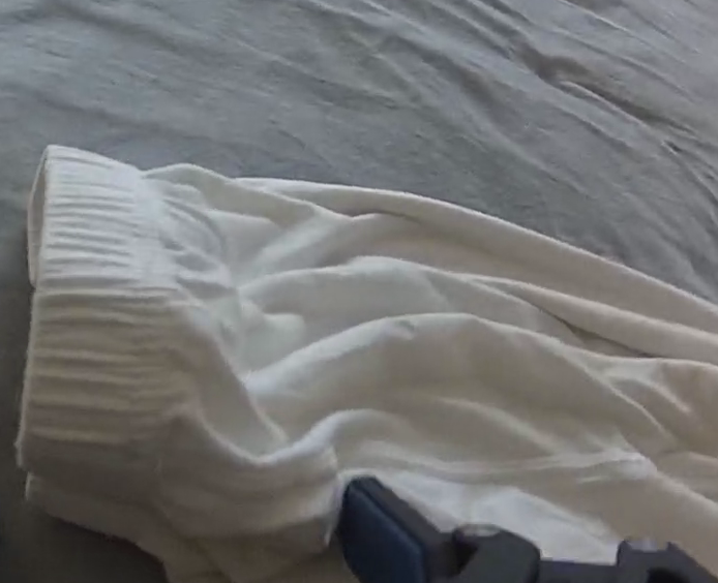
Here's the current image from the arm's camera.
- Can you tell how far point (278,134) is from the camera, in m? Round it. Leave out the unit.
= 0.27
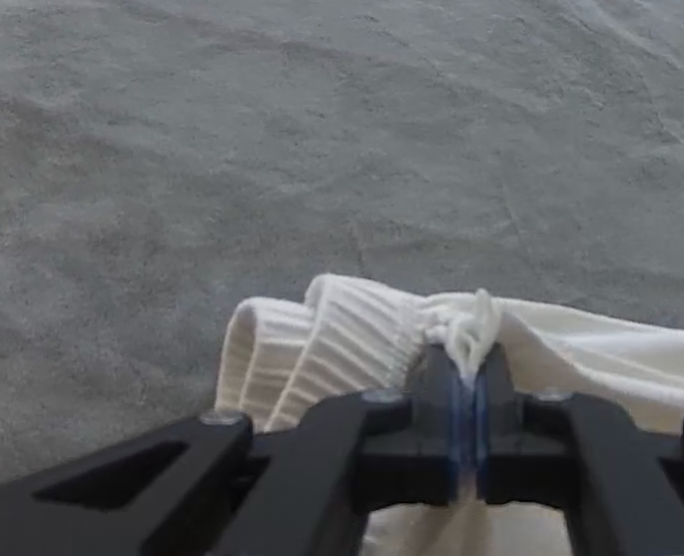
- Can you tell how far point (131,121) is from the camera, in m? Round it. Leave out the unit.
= 0.20
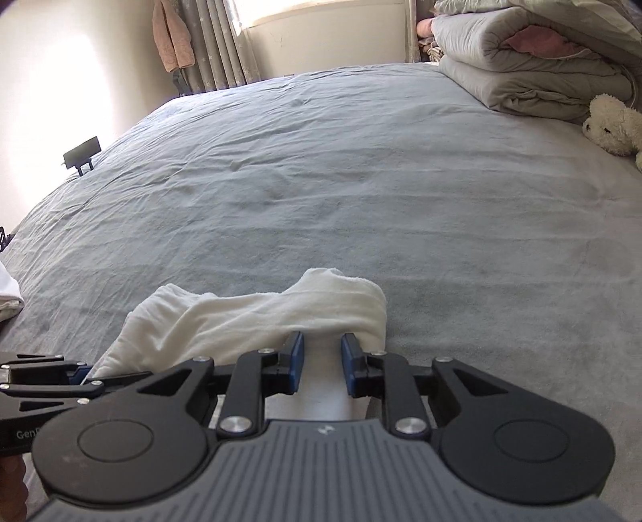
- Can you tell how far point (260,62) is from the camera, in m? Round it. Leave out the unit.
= 2.05
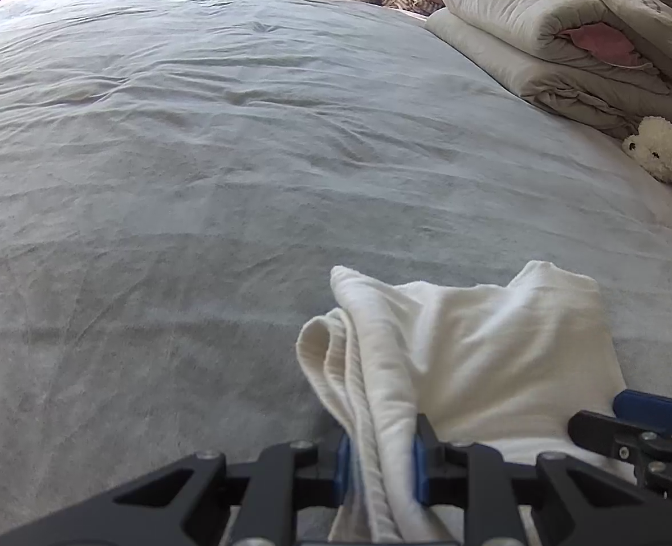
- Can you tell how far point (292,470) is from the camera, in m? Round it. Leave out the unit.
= 0.08
